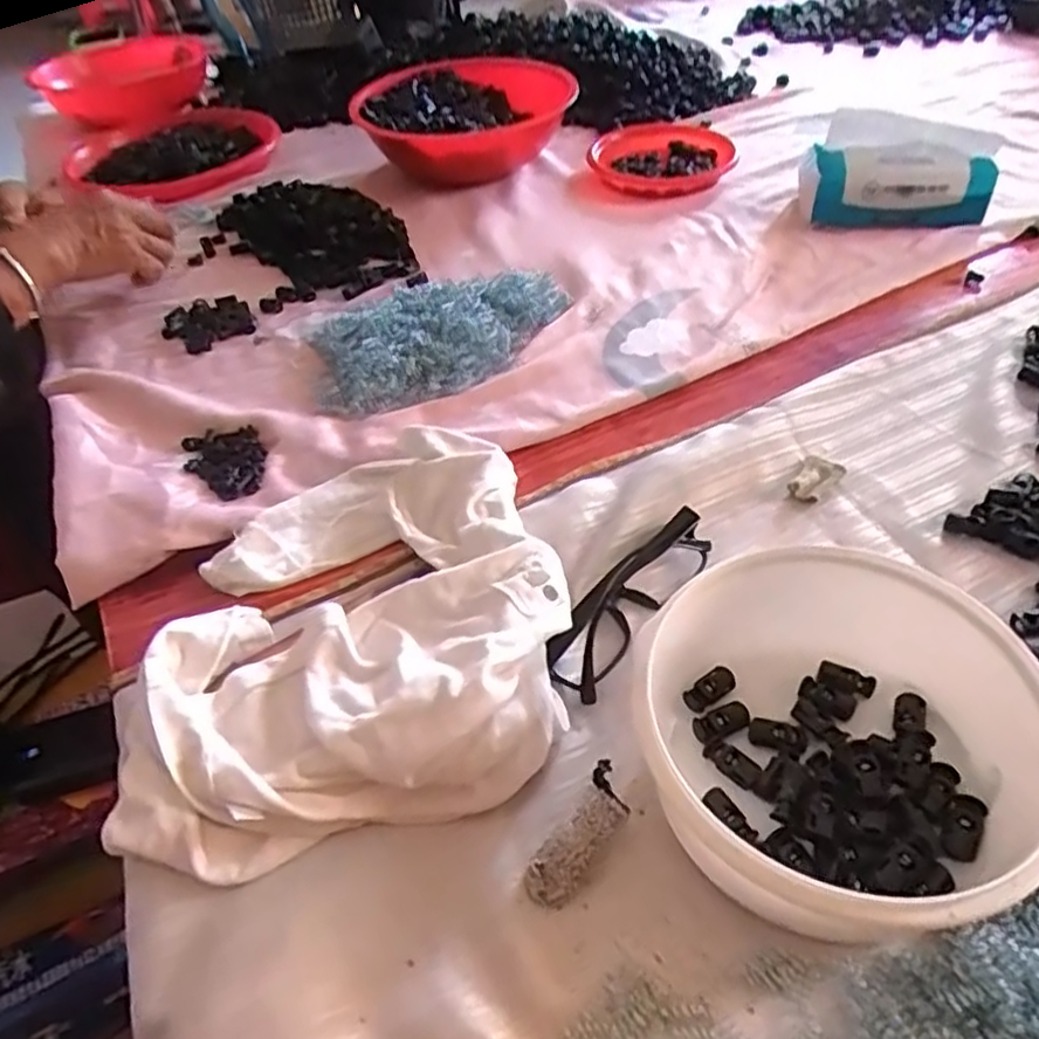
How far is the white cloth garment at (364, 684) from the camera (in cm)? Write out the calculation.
Edge pixels: (114, 707), (567, 710)
Real size ≈ 26.1 cm
Size in pixels = √((567 - 114)² + (710 - 707)²) = 453 px
Focal length ≈ 760 px
Distance from the camera = focal length × real size / size in pixels = 760 × 26.1 / 453 = 43.8 cm
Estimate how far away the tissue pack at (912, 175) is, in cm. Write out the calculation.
Edge pixels: (798, 171), (998, 170)
Real size ≈ 18.6 cm
Size in pixels = √((998 - 798)² + (171 - 170)²) = 200 px
Distance from the camera = focal length × real size / size in pixels = 760 × 18.6 / 200 = 70.7 cm
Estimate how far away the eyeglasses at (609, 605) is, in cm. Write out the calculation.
Edge pixels: (698, 513), (559, 684)
Real size ≈ 12.4 cm
Size in pixels = √((698 - 559)² + (684 - 513)²) = 220 px
Distance from the camera = focal length × real size / size in pixels = 760 × 12.4 / 220 = 42.8 cm
